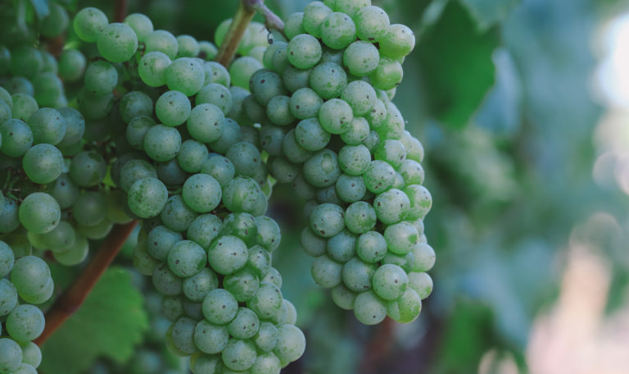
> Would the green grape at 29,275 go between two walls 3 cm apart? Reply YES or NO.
YES.
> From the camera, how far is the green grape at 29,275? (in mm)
Around 293 mm.
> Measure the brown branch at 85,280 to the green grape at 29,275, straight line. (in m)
Around 0.073 m.
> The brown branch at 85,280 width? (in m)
Around 0.007 m.
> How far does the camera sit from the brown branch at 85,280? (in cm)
Around 36.5 cm.
